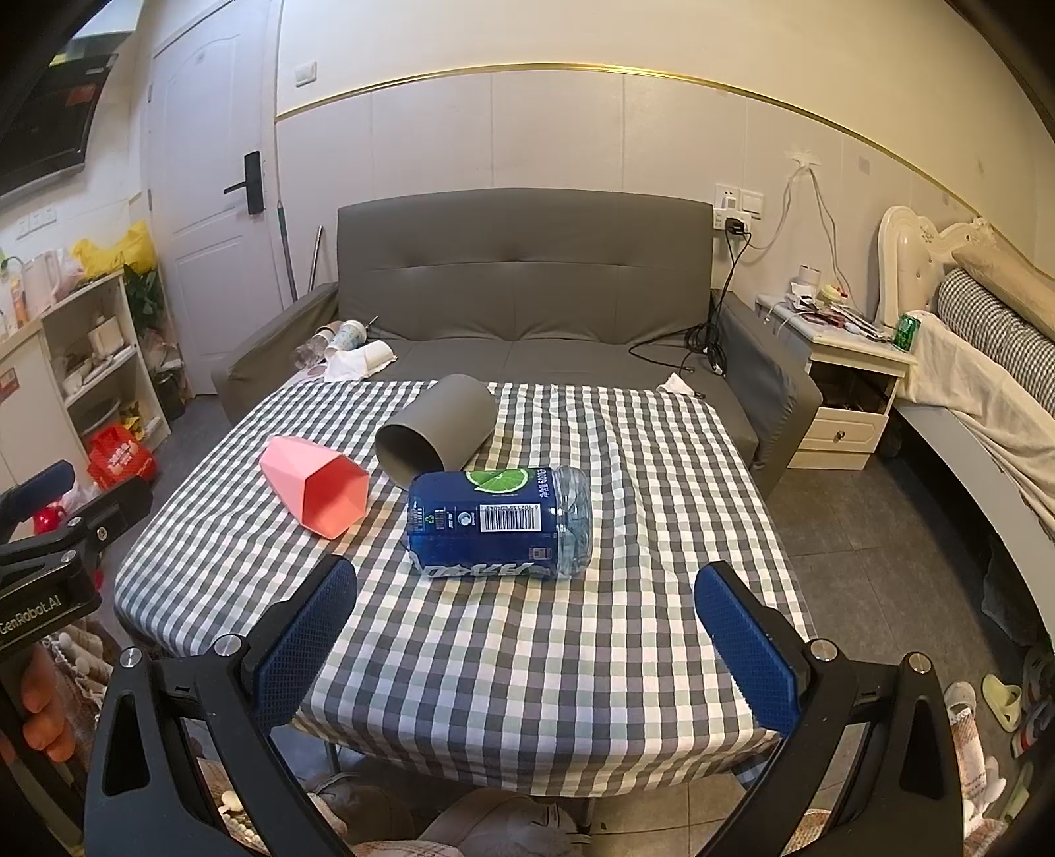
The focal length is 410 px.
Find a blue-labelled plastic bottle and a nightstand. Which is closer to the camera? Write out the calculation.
Blue-labelled plastic bottle: pixel (525, 519), depth ~ 22.5 cm
Nightstand: pixel (866, 397), depth ~ 100.6 cm
Comparison: 22.5 < 100.6
Answer: blue-labelled plastic bottle
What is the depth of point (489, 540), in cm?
22.3
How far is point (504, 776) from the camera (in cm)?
17.8
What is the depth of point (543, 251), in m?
1.049
